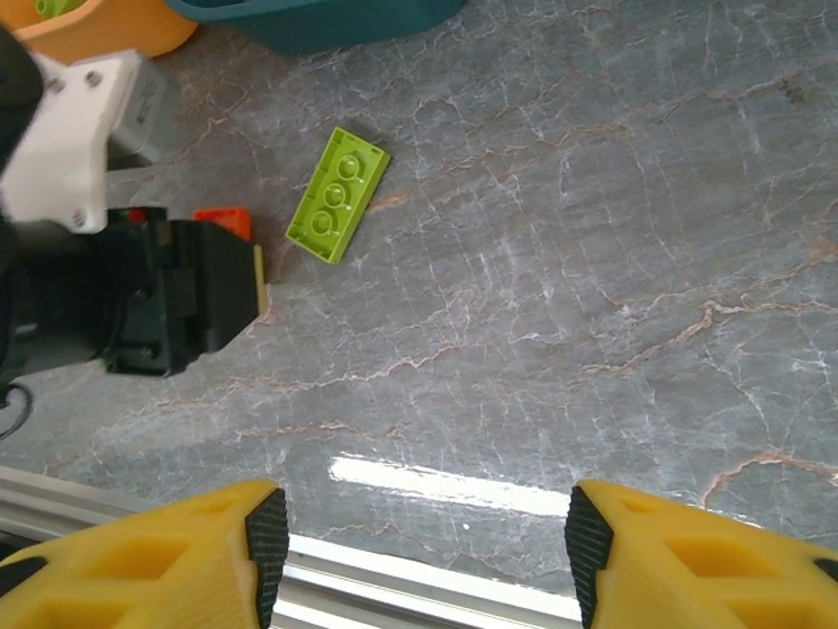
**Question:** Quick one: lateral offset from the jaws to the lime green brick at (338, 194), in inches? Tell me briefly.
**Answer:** Estimate: 1.8 inches to the left.

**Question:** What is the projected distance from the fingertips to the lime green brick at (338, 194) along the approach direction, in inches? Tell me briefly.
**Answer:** Close to 7.9 inches.

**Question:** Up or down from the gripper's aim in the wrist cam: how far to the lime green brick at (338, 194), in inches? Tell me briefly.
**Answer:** I'd say 0.4 inches up.

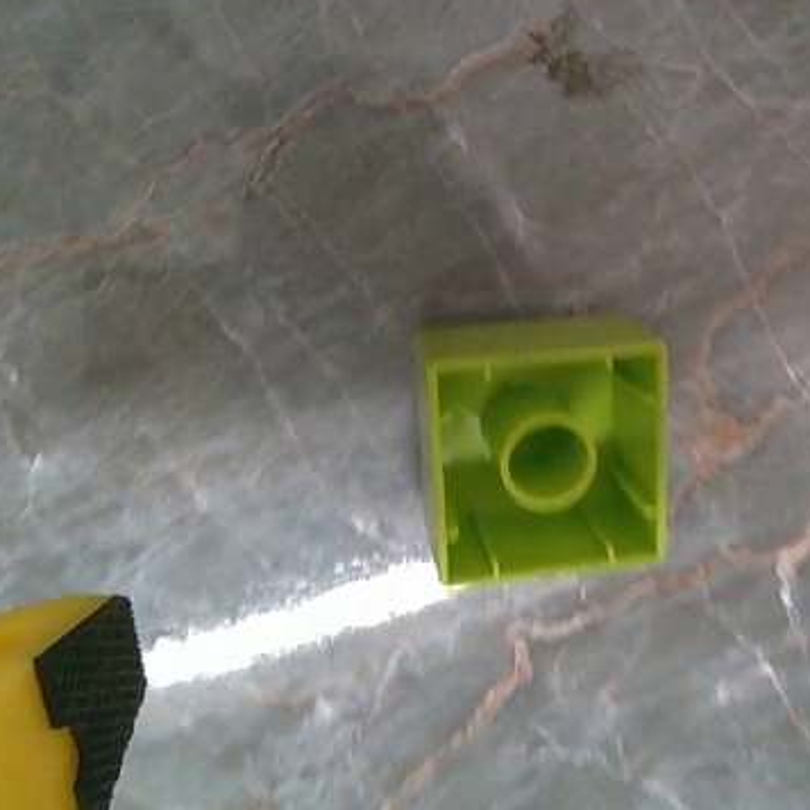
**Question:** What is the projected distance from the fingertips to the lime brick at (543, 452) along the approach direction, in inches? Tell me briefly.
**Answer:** Close to 1.4 inches.

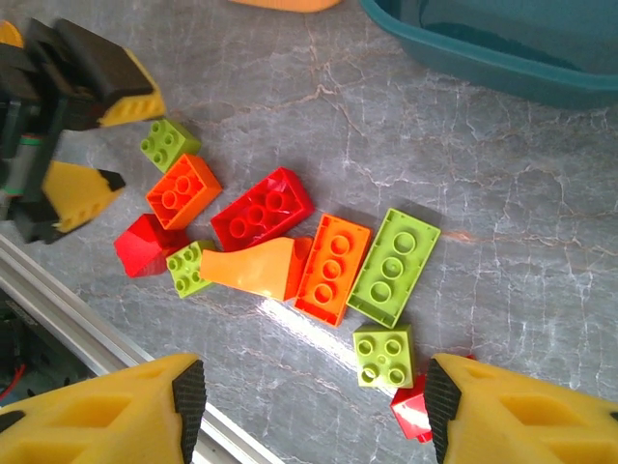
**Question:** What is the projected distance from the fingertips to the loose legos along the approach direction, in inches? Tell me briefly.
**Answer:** Close to 5.2 inches.

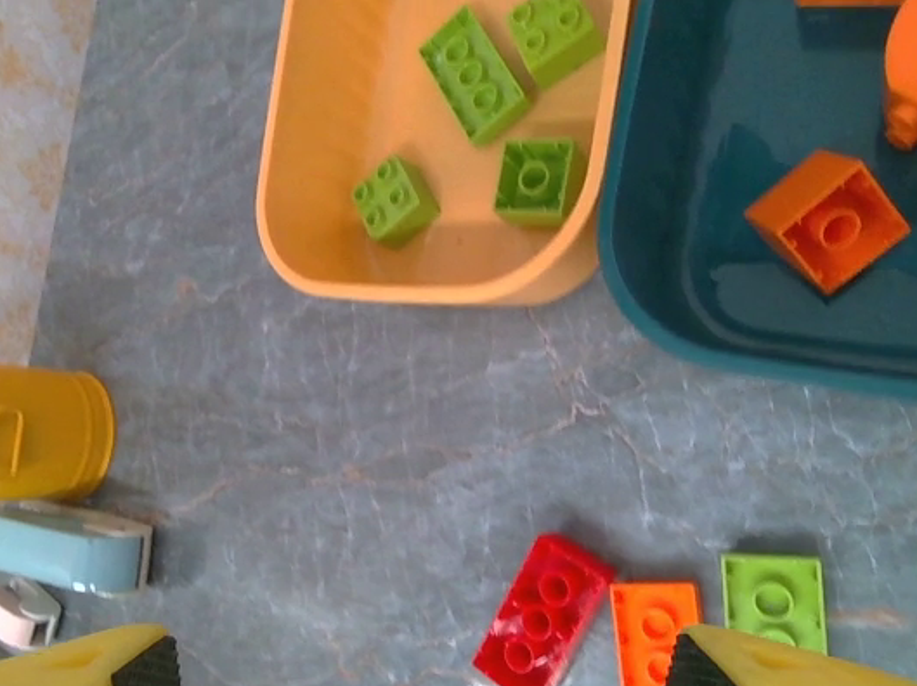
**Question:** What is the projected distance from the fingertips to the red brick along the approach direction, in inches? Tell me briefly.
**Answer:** Close to 5.5 inches.

